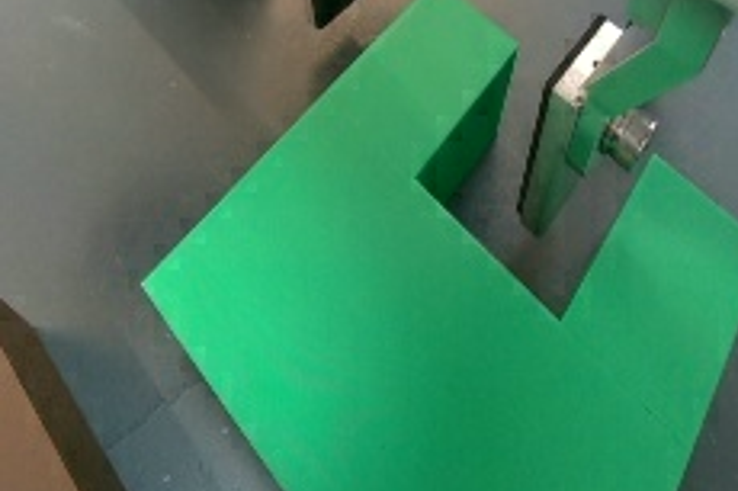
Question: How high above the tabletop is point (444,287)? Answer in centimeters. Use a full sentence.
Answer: Measured up from the tabletop, point (444,287) is at 3.0 cm.

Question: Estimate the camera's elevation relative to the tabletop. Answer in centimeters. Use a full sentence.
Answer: The camera is 12.8 cm above the tabletop.

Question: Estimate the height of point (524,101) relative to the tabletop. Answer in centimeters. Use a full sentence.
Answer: Relative to the tabletop, the height of point (524,101) is 0.0 cm.

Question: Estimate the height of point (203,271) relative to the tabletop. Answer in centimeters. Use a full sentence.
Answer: Point (203,271) is 3.0 cm above the tabletop.

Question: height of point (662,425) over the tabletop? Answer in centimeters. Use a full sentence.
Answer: Measured up from the tabletop, point (662,425) is at 3.0 cm.

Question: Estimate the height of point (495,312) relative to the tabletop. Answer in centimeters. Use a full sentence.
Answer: Relative to the tabletop, the height of point (495,312) is 3.0 cm.

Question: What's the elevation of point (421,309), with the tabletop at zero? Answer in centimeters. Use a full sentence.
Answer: Measured up from the tabletop, point (421,309) is at 3.0 cm.

